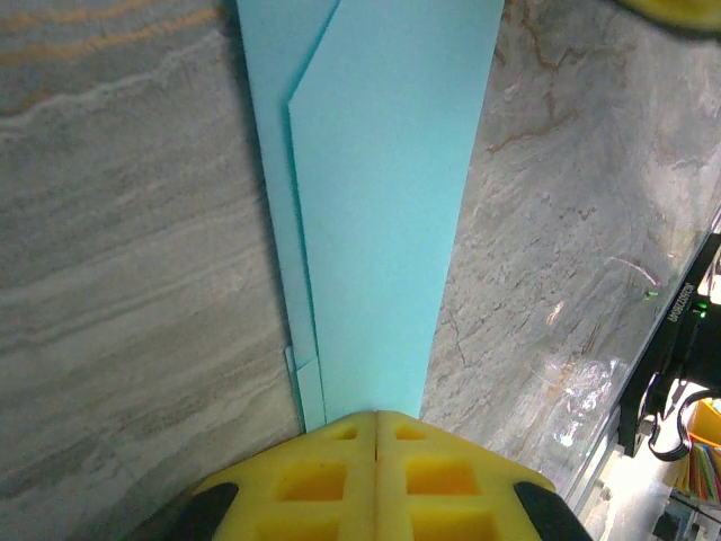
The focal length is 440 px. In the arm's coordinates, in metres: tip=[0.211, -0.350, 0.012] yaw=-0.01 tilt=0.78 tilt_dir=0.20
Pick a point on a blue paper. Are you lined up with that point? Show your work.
Blue paper: pixel (386, 102)
Going straight down, the gripper lands at: (366, 433)
Offset right in the picture ~ 0.003 m
Offset up in the picture ~ 0.066 m
Picture right, in the arm's axes = (cos(yaw), sin(yaw)) = (cos(-0.01), sin(-0.01)) = (1.000, -0.010)
Picture up, in the arm's axes = (-sin(yaw), cos(yaw)) = (0.010, 1.000)
Move = offset right * picture right + offset up * picture up = 0.003 * (1.000, -0.010) + 0.066 * (0.010, 1.000) = (0.004, 0.066) m
Target = tip + move = (0.211, -0.350) + (0.004, 0.066) = (0.215, -0.284) m
Distance to move = sqrt(0.004**2 + 0.066**2) = 0.066 m
Lined up (within 0.02 m)? 0.066 >= 0.02, so no
